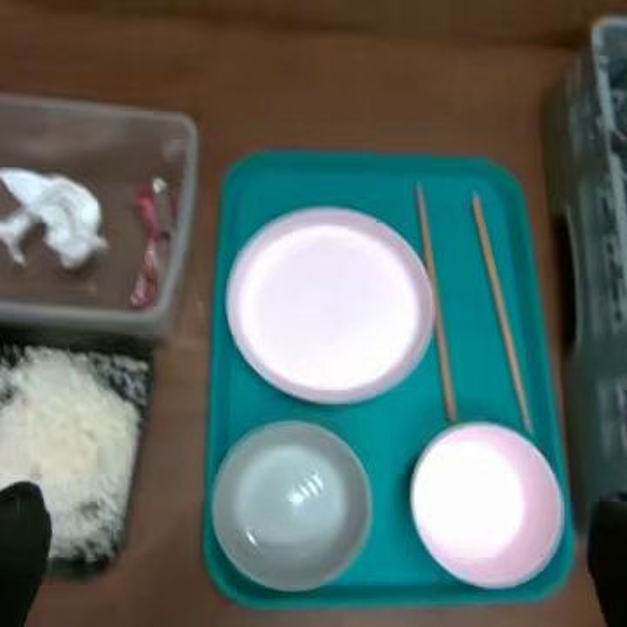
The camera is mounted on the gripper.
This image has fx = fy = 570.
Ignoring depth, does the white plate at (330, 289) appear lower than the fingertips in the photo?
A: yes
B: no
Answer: B: no
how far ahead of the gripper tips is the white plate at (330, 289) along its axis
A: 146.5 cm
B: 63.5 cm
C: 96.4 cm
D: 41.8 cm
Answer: D: 41.8 cm
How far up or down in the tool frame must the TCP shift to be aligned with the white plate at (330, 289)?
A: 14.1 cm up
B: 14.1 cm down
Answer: B: 14.1 cm down
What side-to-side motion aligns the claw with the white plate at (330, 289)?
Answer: 0.7 cm right
